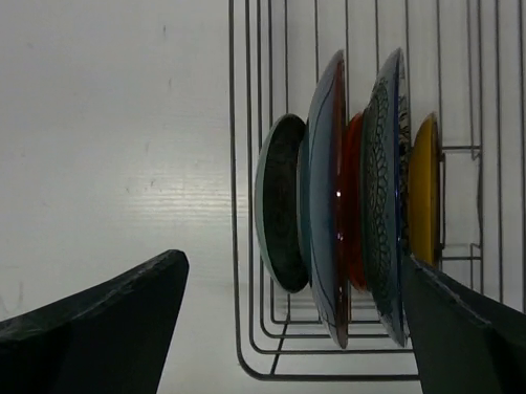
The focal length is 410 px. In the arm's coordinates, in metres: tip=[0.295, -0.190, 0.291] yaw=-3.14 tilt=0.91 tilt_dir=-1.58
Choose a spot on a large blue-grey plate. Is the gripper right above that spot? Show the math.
Large blue-grey plate: at (324, 209)
Going straight down, the gripper lands at: (295, 247)
Gap right in the picture: about 0.016 m
Gap up in the picture: about 0.024 m
Picture right, in the arm's axes = (cos(yaw), sin(yaw)) = (cos(-3.14), sin(-3.14)) = (-1.000, -0.002)
Picture up, in the arm's axes = (-sin(yaw), cos(yaw)) = (0.002, -1.000)
Move = gap right * picture right + gap up * picture up = 0.016 * (-1.000, -0.002) + 0.024 * (0.002, -1.000) = (-0.016, -0.024) m
Target = tip + move = (0.295, -0.190) + (-0.016, -0.024) = (0.279, -0.214) m
Length of the move = sqrt((-0.016)^2 + (-0.024)^2) = 0.029 m
Lined up (within 0.02 m)? 0.029 >= 0.02, so no
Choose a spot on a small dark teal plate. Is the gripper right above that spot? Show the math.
Small dark teal plate: at (279, 217)
Going straight down, the gripper lands at: (295, 247)
Gap right in the picture: about -0.012 m
Gap up in the picture: about 0.021 m
Picture right, in the arm's axes = (cos(yaw), sin(yaw)) = (cos(-3.14), sin(-3.14)) = (-1.000, -0.002)
Picture up, in the arm's axes = (-sin(yaw), cos(yaw)) = (0.002, -1.000)
Move = gap right * picture right + gap up * picture up = -0.012 * (-1.000, -0.002) + 0.021 * (0.002, -1.000) = (0.012, -0.021) m
Target = tip + move = (0.295, -0.190) + (0.012, -0.021) = (0.307, -0.211) m
Length of the move = sqrt(0.012^2 + (-0.021)^2) = 0.024 m
Lined up (within 0.02 m)? 0.024 >= 0.02, so no
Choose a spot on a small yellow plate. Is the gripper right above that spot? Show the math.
Small yellow plate: at (425, 187)
Going straight down, the gripper lands at: (295, 247)
Gap right in the picture: about 0.091 m
Gap up in the picture: about 0.044 m
Picture right, in the arm's axes = (cos(yaw), sin(yaw)) = (cos(-3.14), sin(-3.14)) = (-1.000, -0.002)
Picture up, in the arm's axes = (-sin(yaw), cos(yaw)) = (0.002, -1.000)
Move = gap right * picture right + gap up * picture up = 0.091 * (-1.000, -0.002) + 0.044 * (0.002, -1.000) = (-0.091, -0.044) m
Target = tip + move = (0.295, -0.190) + (-0.091, -0.044) = (0.204, -0.234) m
Length of the move = sqrt((-0.091)^2 + (-0.044)^2) = 0.101 m
Lined up (within 0.02 m)? 0.101 >= 0.02, so no
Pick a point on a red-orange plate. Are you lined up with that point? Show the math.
Red-orange plate: at (352, 198)
Going straight down, the gripper lands at: (295, 247)
Gap right in the picture: about 0.035 m
Gap up in the picture: about 0.033 m
Picture right, in the arm's axes = (cos(yaw), sin(yaw)) = (cos(-3.14), sin(-3.14)) = (-1.000, -0.002)
Picture up, in the arm's axes = (-sin(yaw), cos(yaw)) = (0.002, -1.000)
Move = gap right * picture right + gap up * picture up = 0.035 * (-1.000, -0.002) + 0.033 * (0.002, -1.000) = (-0.035, -0.033) m
Target = tip + move = (0.295, -0.190) + (-0.035, -0.033) = (0.260, -0.223) m
Length of the move = sqrt((-0.035)^2 + (-0.033)^2) = 0.048 m
Lined up (within 0.02 m)? 0.048 >= 0.02, so no
